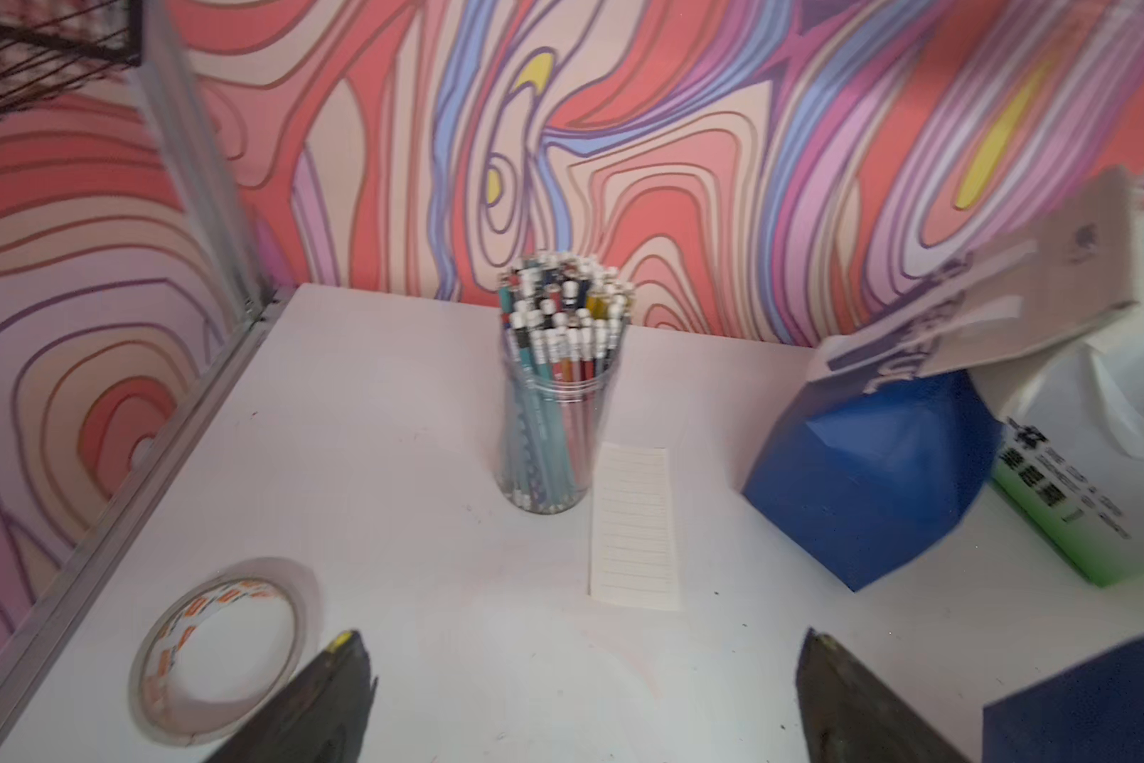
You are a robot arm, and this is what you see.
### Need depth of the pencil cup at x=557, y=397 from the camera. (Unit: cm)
Around 29.6 centimetres.

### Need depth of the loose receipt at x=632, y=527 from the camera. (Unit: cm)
Around 40.0 centimetres.

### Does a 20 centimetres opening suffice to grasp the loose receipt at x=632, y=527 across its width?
Yes.

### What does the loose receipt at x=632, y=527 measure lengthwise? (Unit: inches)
Around 5.4 inches.

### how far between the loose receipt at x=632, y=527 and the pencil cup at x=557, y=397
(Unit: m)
Around 0.158 metres.

